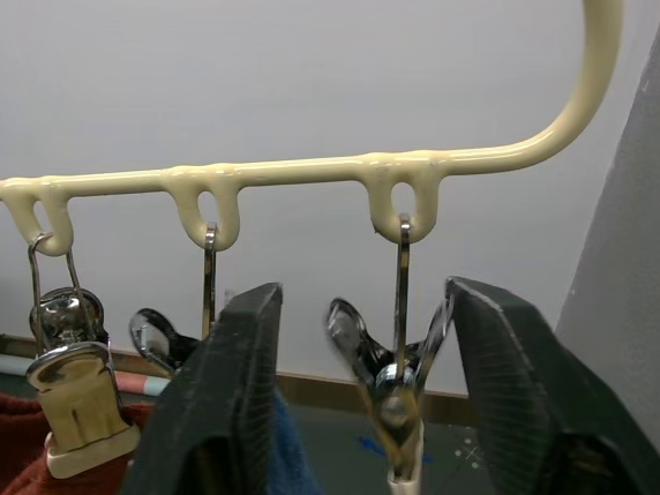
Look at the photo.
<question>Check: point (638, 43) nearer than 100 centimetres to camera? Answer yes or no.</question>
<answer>Yes</answer>
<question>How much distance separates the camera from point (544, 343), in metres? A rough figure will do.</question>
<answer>0.07 metres</answer>
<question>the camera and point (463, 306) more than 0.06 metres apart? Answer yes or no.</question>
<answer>Yes</answer>
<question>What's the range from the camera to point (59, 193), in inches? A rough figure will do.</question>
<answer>6 inches</answer>
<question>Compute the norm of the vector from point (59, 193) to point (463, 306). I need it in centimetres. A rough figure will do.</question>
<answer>13 centimetres</answer>
